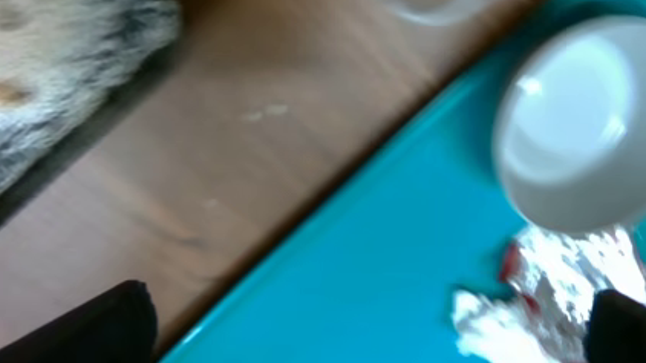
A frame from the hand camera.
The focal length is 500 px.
Q: In which lateral direction, left or right, does the teal tray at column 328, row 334 sit relative to the gripper?
A: The answer is left.
Q: Forward distance along the tool axis, fingertips to the teal tray?
A: The teal tray: 16.0 cm.
